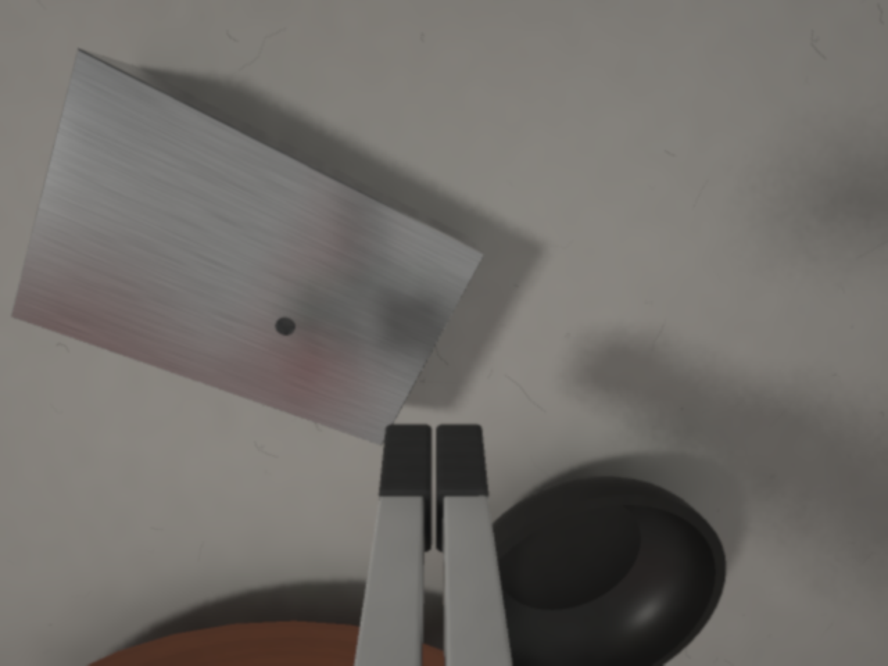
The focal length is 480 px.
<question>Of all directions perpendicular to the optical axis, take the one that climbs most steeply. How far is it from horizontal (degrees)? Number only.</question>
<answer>23</answer>
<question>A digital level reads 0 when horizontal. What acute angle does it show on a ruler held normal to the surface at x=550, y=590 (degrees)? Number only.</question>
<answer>90</answer>
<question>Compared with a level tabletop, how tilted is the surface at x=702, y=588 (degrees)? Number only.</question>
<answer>85</answer>
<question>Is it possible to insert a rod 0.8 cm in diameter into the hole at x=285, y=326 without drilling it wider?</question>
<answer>no</answer>
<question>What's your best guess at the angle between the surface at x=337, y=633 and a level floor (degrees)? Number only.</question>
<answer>19</answer>
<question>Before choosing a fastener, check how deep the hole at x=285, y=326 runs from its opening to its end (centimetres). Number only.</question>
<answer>0.6</answer>
